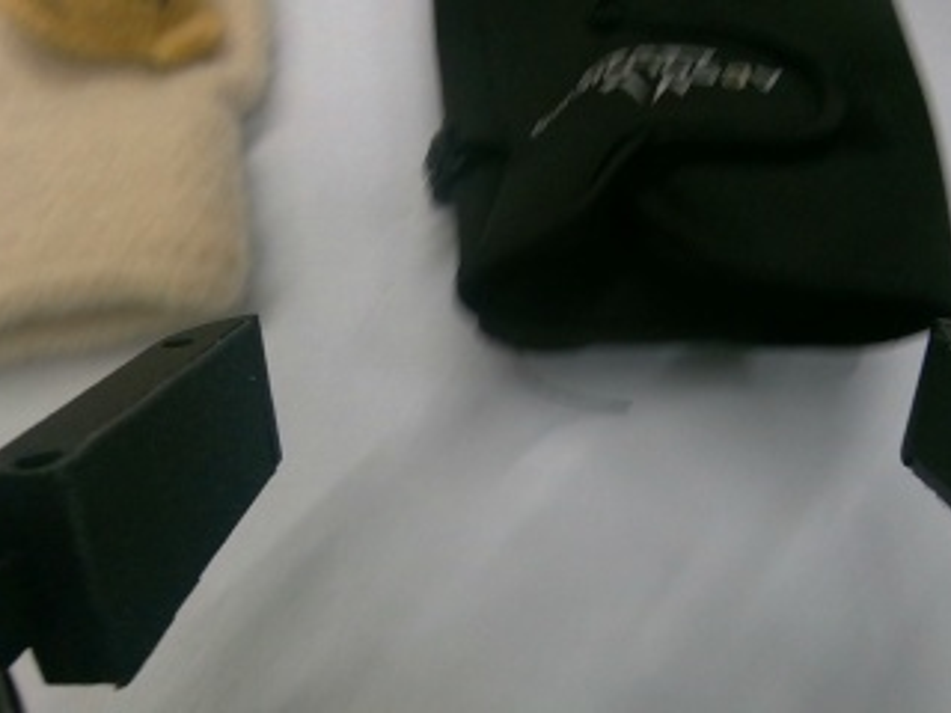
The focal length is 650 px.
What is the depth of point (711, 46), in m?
0.126
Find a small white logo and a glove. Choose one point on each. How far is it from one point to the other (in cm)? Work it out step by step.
Small white logo: at (649, 69), depth ≈ 12.0 cm
Glove: at (682, 158), depth ≈ 11.2 cm
Offset across the image ≈ 2.0 cm
Depth offset = 12.0 - 11.2 = 0.8 cm
Straight-line distance = √(offset across the image² + depth offset²) = √(2.0² + 0.8²) = 2.2 cm
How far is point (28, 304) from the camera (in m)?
0.115
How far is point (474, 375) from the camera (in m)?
0.135
